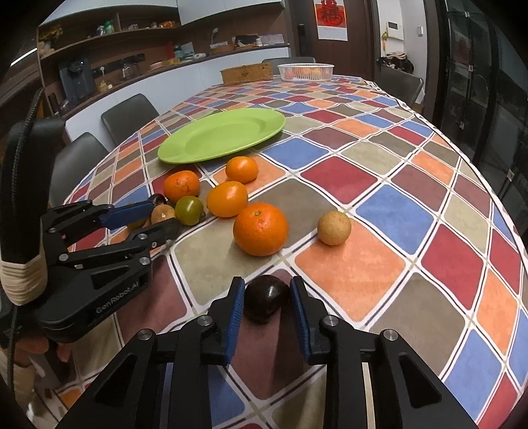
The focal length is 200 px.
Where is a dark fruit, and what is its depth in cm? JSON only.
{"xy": [266, 298], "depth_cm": 11.0}
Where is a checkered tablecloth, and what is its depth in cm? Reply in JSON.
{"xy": [389, 198], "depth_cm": 18.0}
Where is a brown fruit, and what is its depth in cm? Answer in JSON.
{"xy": [162, 213], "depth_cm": 17.2}
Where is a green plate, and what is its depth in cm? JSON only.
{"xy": [221, 135], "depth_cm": 31.9}
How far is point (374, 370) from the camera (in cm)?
5.6
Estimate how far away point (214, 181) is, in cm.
23.4
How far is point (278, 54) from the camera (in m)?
1.400
